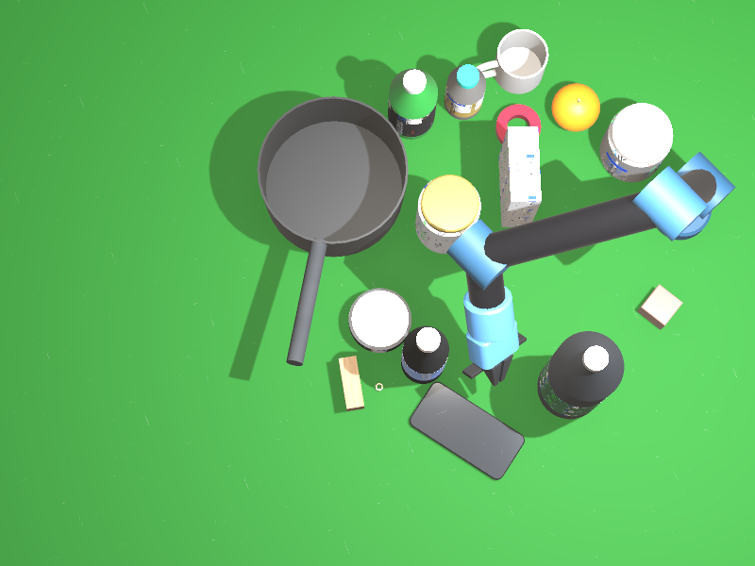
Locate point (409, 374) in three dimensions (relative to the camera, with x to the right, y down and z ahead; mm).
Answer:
(42, 123, 2619)

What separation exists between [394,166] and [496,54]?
209 mm

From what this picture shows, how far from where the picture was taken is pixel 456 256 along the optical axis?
94.44 inches

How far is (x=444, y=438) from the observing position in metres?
2.64

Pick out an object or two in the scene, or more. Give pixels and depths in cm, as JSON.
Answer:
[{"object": "jar", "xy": [445, 211], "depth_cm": 254.4}]

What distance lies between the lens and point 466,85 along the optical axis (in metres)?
2.59

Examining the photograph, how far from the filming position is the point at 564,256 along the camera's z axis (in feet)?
8.82

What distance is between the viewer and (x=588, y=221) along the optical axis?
2.30 metres

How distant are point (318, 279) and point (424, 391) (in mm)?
229

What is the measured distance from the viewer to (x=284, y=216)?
2692 millimetres

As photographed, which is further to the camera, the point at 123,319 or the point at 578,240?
the point at 123,319

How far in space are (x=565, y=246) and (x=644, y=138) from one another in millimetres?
332

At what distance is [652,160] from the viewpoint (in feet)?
8.52

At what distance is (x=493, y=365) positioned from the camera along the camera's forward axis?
8.197 feet

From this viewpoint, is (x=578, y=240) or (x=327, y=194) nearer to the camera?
(x=578, y=240)

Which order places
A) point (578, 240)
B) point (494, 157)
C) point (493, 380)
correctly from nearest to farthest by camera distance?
point (578, 240)
point (493, 380)
point (494, 157)

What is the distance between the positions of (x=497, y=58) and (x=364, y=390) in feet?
1.59

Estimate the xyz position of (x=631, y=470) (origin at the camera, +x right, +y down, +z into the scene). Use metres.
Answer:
(0.344, 0.253, 2.642)
